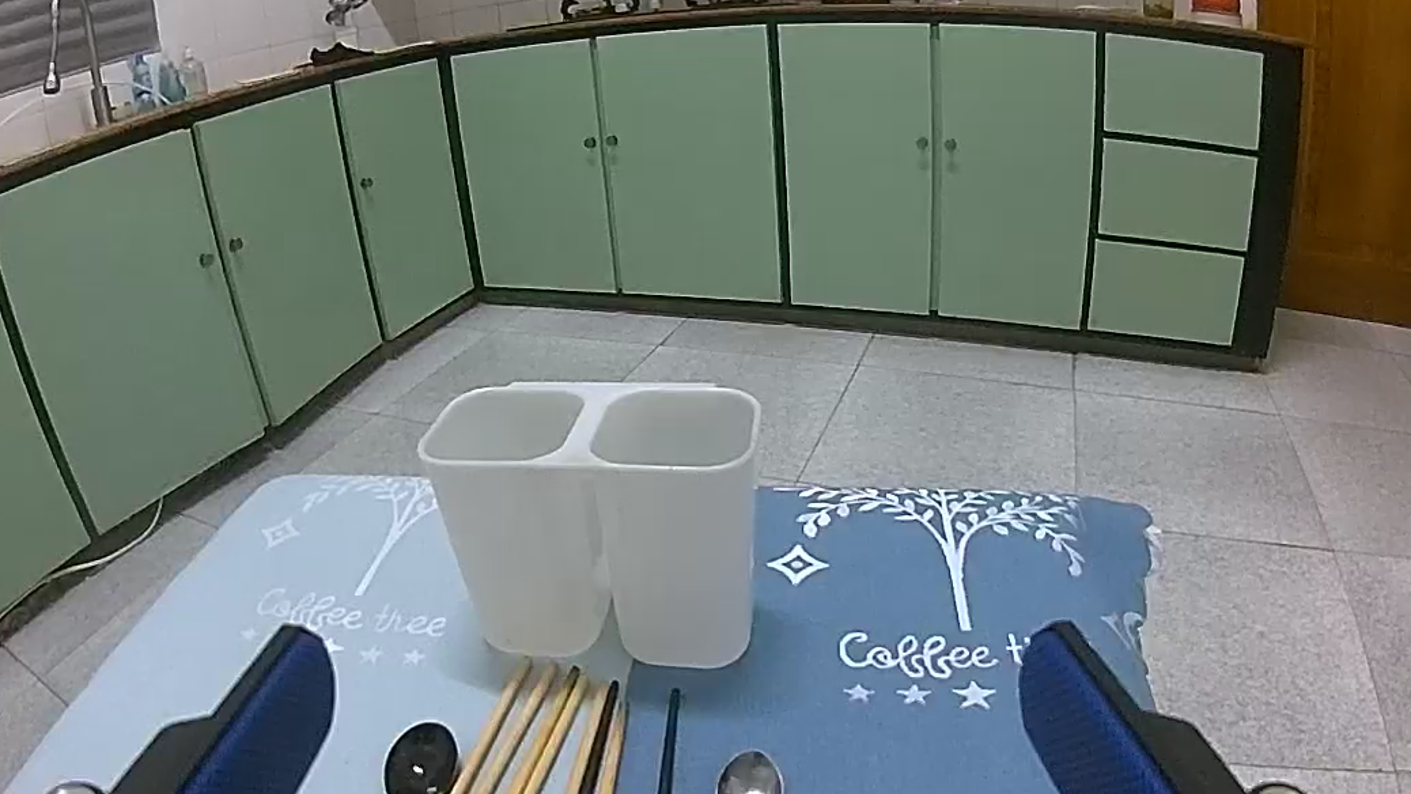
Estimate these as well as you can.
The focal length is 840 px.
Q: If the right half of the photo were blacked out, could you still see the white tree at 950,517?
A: no
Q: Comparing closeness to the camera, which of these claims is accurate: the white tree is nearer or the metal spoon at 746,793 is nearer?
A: the metal spoon is nearer
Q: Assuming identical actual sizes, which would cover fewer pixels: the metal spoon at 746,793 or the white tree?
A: the white tree
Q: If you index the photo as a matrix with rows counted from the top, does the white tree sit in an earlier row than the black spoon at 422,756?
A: yes
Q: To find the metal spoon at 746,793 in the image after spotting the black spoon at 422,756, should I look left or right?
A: right
